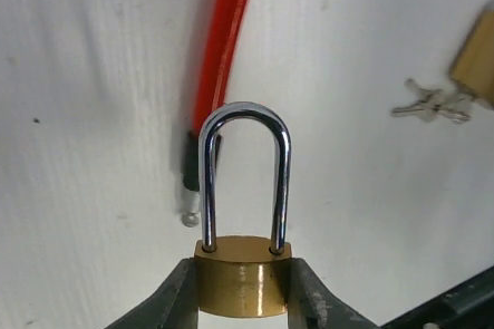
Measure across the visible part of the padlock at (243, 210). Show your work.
Real span ≈ 2.4 cm
Edge pixels: (201, 210), (286, 210)
Span in pixels = 286 - 201 = 85 px
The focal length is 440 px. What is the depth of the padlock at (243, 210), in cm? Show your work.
Distance = focal length × real span / span in pixels = 440 × 2.4 / 85 = 12.4 cm
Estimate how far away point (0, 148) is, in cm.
16.5
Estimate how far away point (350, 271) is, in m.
0.328
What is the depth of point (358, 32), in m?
0.226
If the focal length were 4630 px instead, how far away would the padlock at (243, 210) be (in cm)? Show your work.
Distance = focal length × real span / span in pixels = 4630 × 2.4 / 85 = 130.7 cm
